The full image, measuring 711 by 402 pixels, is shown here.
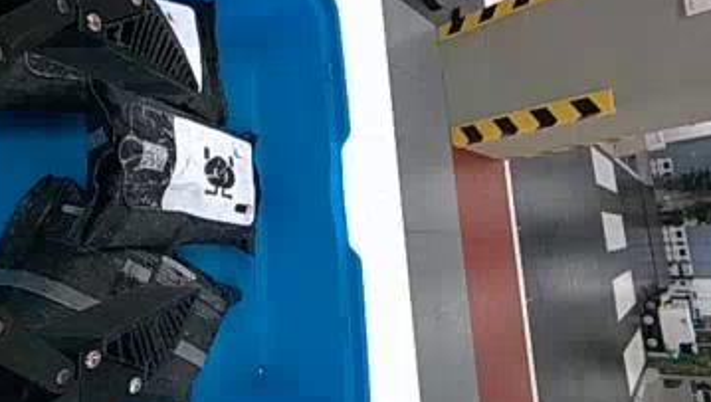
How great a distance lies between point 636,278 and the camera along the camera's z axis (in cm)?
686.2

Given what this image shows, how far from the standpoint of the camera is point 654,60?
1.801 m

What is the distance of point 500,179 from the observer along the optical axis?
2.976 meters

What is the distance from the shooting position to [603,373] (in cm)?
437.1

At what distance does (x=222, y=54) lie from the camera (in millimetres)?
322

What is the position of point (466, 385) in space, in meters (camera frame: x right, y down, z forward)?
(0.546, 0.911, 2.163)

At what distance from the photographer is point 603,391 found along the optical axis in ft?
13.975

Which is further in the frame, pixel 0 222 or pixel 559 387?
pixel 559 387

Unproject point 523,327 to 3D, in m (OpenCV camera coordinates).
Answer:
(1.113, 0.839, 2.895)

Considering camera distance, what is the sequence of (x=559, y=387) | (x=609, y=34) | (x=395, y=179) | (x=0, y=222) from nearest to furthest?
(x=0, y=222) < (x=395, y=179) < (x=609, y=34) < (x=559, y=387)

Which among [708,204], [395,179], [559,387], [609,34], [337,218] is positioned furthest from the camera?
[708,204]

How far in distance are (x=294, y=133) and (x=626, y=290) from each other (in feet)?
22.759

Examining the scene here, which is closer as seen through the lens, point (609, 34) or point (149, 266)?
point (149, 266)

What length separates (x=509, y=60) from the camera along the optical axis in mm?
2190

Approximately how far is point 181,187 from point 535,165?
149.24 inches

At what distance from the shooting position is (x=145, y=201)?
0.211 metres

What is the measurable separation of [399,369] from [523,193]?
309.9cm

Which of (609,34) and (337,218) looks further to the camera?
(609,34)

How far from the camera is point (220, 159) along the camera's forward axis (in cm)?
25.3

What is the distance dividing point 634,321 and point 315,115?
733.4cm

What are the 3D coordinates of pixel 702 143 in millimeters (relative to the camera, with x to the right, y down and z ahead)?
(5805, -971, 7276)

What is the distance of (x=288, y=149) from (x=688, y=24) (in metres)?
2.099

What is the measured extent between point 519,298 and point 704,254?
627.2cm
